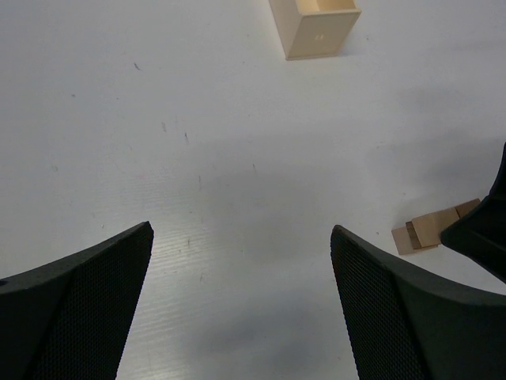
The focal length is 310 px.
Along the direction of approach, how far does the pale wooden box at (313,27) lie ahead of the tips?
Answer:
Around 29.7 centimeters forward.
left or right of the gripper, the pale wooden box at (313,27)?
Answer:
I'd say right.
